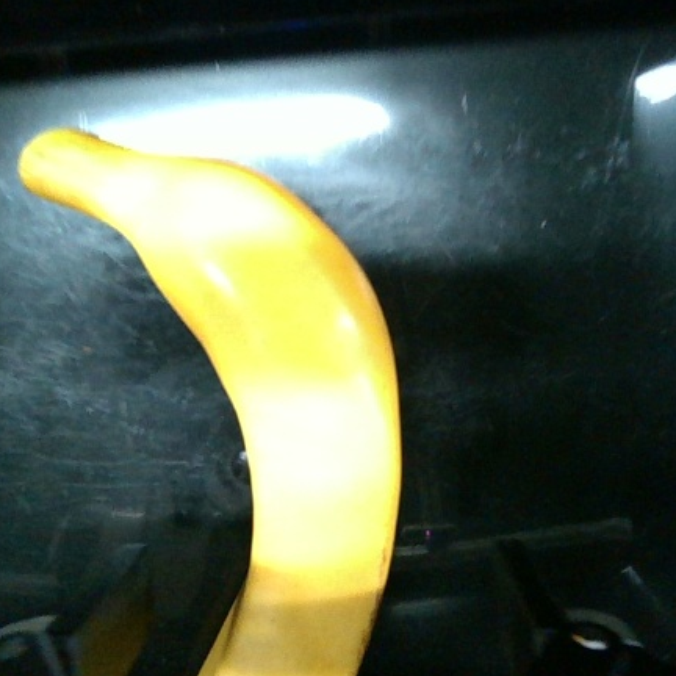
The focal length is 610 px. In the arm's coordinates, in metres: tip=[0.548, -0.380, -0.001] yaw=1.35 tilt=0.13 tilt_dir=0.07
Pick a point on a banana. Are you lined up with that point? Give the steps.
Banana: pixel (313, 418)
Where the gripper would land: (325, 558)
Offset right in the image ≈ 0.000 m
Offset up in the image ≈ 0.051 m
Image right, in the arm's axes = (cos(yaw), sin(yaw)) = (cos(1.35), sin(1.35)) = (0.219, 0.976)
Image up, in the arm's axes = (-sin(yaw), cos(yaw)) = (-0.976, 0.219)
Move = offset right × image right + offset up × image up = 0.000 × (0.219, 0.976) + 0.051 × (-0.976, 0.219) = (-0.050, 0.011) m
New position = tip + move = (0.548, -0.380) + (-0.050, 0.011) = (0.498, -0.369) m
Length of the move = √((-0.050)² + 0.011²) = 0.051 m
Lined up (within 0.02 m)? 0.051 ≥ 0.02, so no
